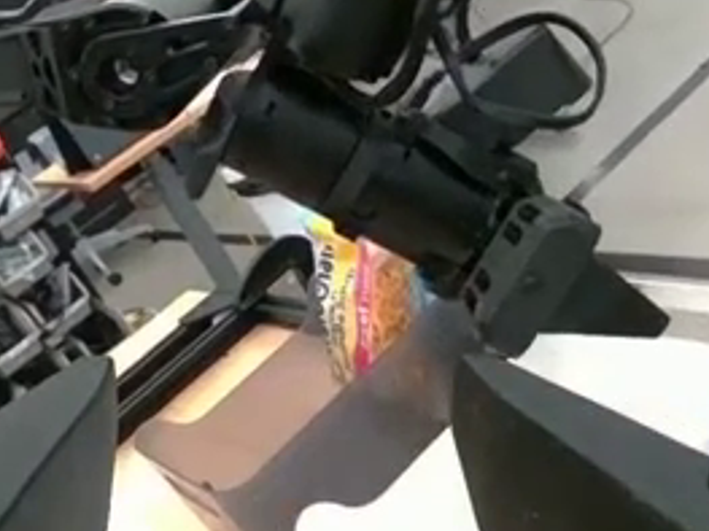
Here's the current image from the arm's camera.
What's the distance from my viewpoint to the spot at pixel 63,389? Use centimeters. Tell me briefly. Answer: The camera is separated from the spot at pixel 63,389 by 8.9 cm.
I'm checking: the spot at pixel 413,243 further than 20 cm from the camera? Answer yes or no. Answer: yes
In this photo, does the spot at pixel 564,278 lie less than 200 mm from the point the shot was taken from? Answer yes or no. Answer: no
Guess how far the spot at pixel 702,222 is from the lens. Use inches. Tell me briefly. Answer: In camera coordinates, the spot at pixel 702,222 has a depth of 86.9 in.
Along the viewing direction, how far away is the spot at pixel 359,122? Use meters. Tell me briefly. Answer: Measured from the camera, the spot at pixel 359,122 is 0.359 m away.
